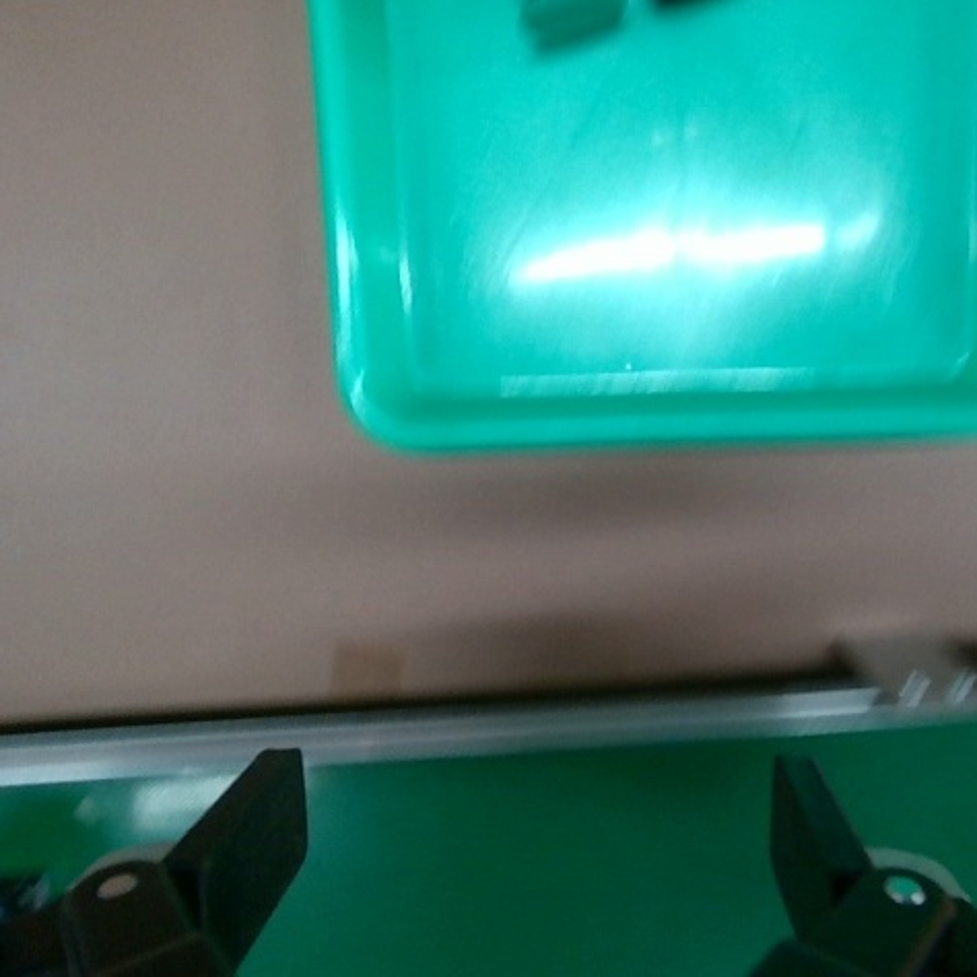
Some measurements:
- Work out how far the gripper fingertips are from the green tray at pixel x=755, y=213.
- Around 216 mm, I'd say.
